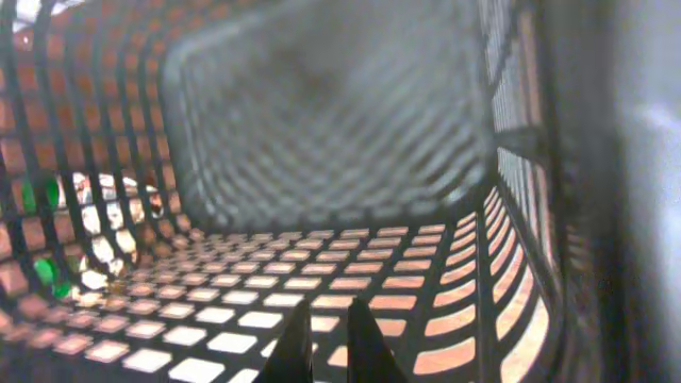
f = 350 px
camera depth of pixel (492, 159) - 0.294 meters
pixel (129, 179) ↔ pixel (492, 159) distance - 0.375 meters
distance from pixel (486, 64) to pixel (121, 196) - 0.387 meters
lens-to-pixel (485, 101) distance - 0.293 meters
estimated 3D distance, pixel (304, 328) to pixel (485, 101) - 0.275 meters
